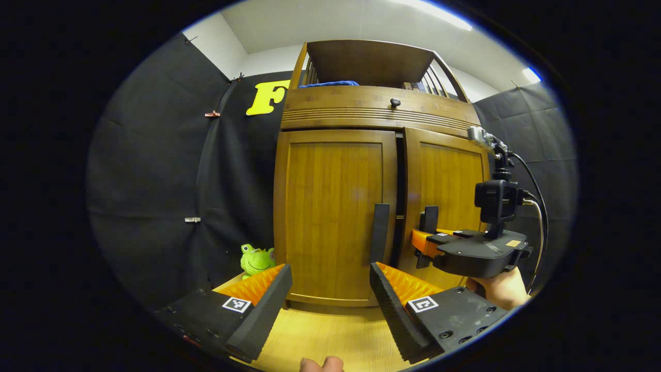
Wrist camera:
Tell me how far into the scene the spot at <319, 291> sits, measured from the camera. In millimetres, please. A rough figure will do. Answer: 370 mm.
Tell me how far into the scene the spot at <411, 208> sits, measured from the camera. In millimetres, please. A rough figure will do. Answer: 317 mm.
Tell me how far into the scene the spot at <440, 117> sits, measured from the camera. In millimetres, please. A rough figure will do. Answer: 334 mm.
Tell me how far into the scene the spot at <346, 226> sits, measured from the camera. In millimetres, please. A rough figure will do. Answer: 361 mm.
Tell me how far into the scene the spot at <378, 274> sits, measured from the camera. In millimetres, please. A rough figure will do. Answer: 119 mm.
